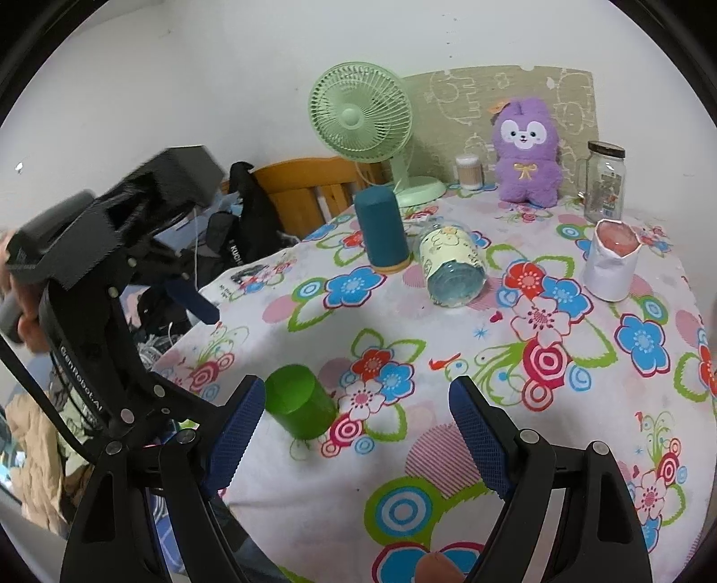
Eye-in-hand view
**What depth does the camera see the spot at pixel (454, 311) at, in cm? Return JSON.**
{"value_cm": 28.0}

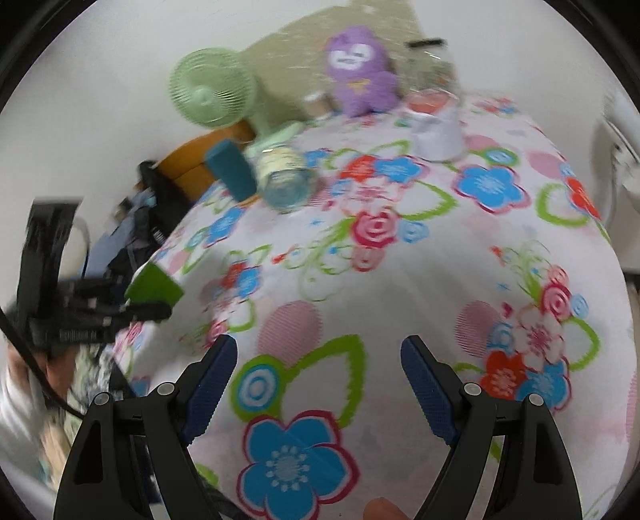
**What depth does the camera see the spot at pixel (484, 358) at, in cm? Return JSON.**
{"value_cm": 11.3}

